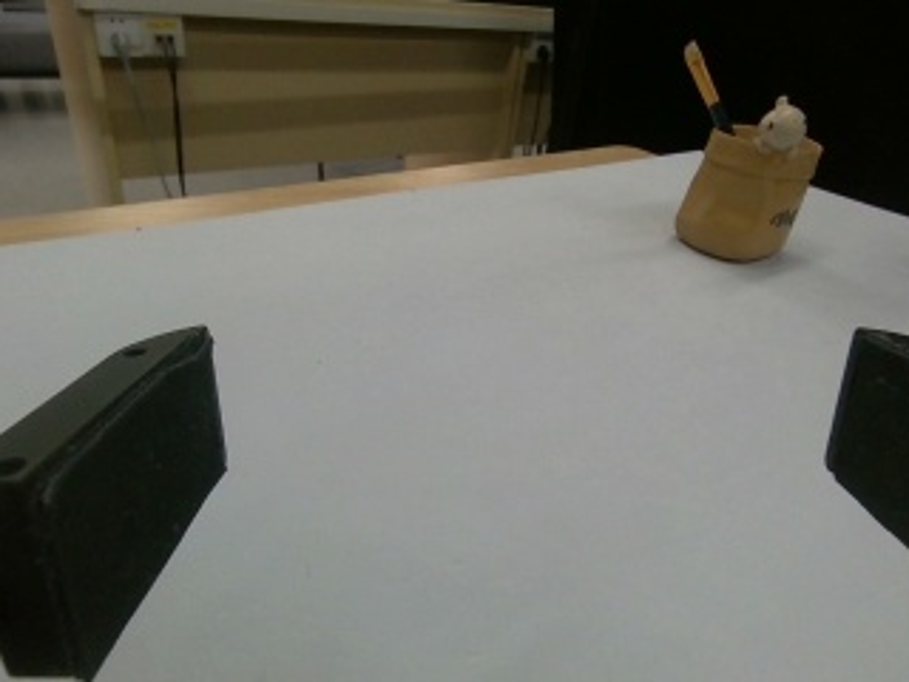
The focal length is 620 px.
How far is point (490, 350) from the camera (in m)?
0.30
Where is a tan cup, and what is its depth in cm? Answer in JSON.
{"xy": [742, 203], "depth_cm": 40.6}
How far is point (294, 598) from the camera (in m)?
0.17
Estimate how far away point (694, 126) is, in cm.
132.3
